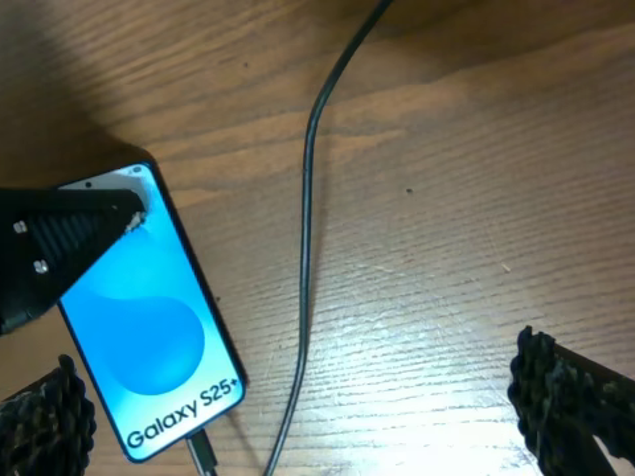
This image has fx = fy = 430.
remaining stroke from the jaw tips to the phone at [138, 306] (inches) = 5.7
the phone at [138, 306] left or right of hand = left
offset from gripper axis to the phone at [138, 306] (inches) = left: 3.5, then down: 2.9
